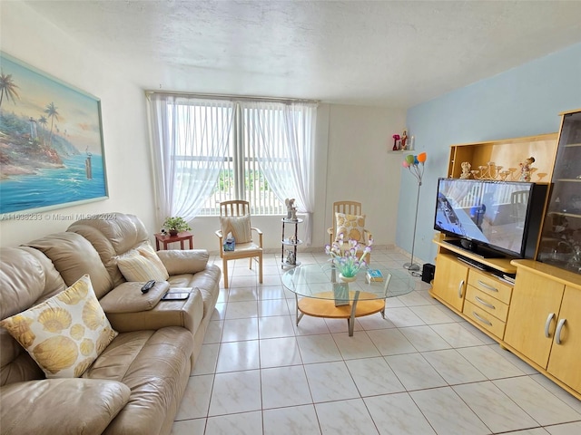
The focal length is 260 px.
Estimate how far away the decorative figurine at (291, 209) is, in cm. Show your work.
Edges: (290, 198), (291, 220)
Real span ≈ 32.7 cm
Apparent span = √((291 - 290)² + (220 - 198)²) = 22 px
Distance from the camera = focal length · real span / apparent span = 260 · 32.7 / 22 = 386.5 cm
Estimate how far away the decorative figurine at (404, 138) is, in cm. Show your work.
Edges: (405, 129), (403, 150)
Real span ≈ 33.7 cm
Apparent span = √((405 - 403)² + (150 - 129)²) = 21 px
Distance from the camera = focal length · real span / apparent span = 260 · 33.7 / 21 = 417.2 cm
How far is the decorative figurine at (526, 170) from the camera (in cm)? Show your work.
Edges: (529, 156), (523, 181)
Real span ≈ 22.4 cm
Apparent span = √((529 - 523)² + (181 - 156)²) = 26 px
Distance from the camera = focal length · real span / apparent span = 260 · 22.4 / 26 = 224.0 cm
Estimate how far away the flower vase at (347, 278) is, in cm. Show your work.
Edges: (338, 276), (355, 279)
Real span ≈ 16.1 cm
Apparent span = √((355 - 338)² + (279 - 276)²) = 17 px
Distance from the camera = focal length · real span / apparent span = 260 · 16.1 / 17 = 246.2 cm
